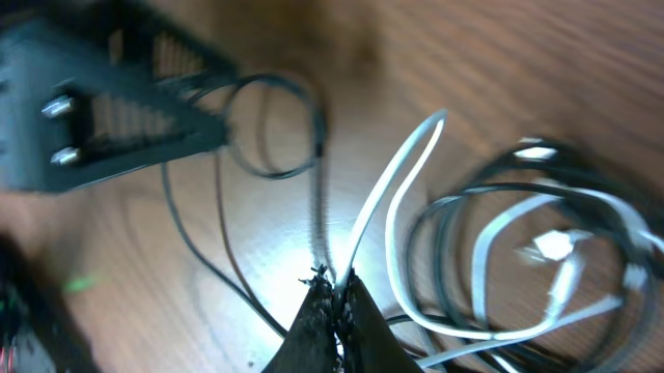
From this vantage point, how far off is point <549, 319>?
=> about 19.9 cm
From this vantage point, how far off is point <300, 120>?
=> about 26.2 cm
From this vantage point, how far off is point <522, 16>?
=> about 20.7 cm
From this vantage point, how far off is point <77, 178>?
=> about 13.8 cm
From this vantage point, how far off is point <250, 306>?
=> about 27.6 cm
